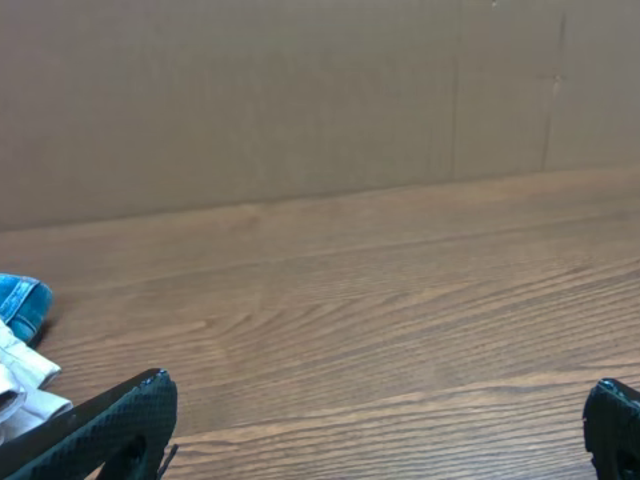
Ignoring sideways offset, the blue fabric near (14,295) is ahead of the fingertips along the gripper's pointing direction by 8.8 in.
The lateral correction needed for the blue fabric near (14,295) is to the left.
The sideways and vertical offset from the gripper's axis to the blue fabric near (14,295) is 11.9 in to the left and 4.8 in down.
